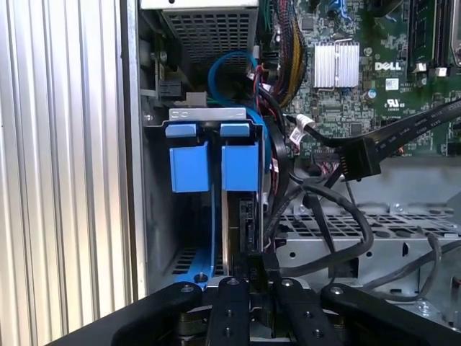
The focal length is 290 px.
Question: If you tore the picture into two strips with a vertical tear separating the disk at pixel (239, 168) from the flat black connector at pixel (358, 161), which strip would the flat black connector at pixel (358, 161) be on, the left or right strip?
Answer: right

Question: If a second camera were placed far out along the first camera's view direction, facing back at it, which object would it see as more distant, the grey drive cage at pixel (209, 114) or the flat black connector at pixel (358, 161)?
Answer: the flat black connector

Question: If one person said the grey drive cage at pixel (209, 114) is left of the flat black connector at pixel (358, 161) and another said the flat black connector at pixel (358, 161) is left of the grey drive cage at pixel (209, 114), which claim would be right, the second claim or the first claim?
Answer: the first claim

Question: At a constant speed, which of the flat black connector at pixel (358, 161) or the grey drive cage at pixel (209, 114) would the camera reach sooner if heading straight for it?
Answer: the flat black connector

